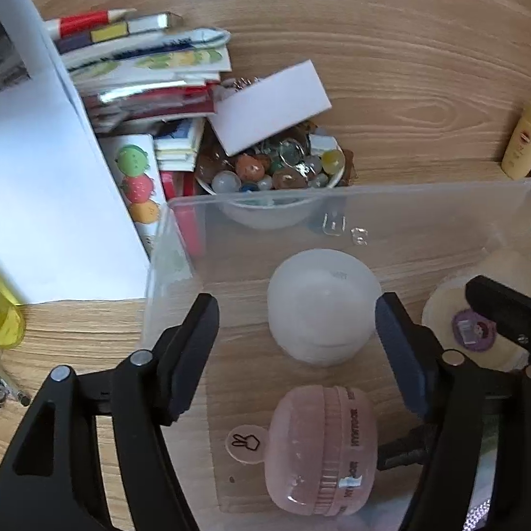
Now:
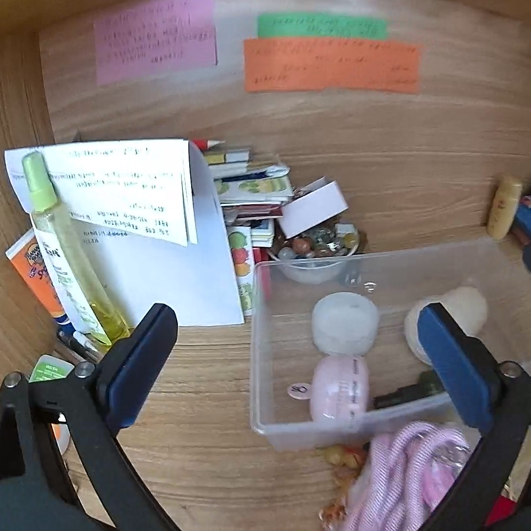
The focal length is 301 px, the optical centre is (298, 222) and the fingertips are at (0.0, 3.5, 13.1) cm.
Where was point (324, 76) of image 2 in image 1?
out of view
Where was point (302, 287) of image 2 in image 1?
[253, 235]
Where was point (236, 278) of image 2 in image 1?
[136, 227]
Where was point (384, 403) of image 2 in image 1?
[395, 460]
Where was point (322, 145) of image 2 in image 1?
[292, 18]
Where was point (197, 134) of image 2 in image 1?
[100, 8]
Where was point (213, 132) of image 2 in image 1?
[124, 3]
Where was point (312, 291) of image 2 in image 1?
[271, 241]
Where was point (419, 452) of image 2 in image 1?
out of view
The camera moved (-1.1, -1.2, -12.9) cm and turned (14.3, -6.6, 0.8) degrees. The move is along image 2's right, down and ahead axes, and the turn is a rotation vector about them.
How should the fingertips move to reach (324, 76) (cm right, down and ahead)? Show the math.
In image 1: out of view, so can't triangulate
Depth: about 30.9 cm
Right of the camera: about 2.9 cm
Down from the camera: about -16.4 cm
From the fingertips = (right, down, depth) - fingertips = (2.9, -16.4, 30.9) - (0.0, 3.5, 13.1) = (2.9, -19.9, 17.8) cm
Between the fingers? no
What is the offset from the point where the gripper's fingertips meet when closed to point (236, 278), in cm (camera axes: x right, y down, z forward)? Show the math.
In image 1: (136, 227)
Lens distortion: too large to triangulate
Depth: about 28.9 cm
Right of the camera: about -6.1 cm
Down from the camera: about 5.6 cm
From the fingertips = (right, down, depth) - fingertips = (-6.1, 5.6, 28.9) - (0.0, 3.5, 13.1) = (-6.1, 2.1, 15.8) cm
Between the fingers? no
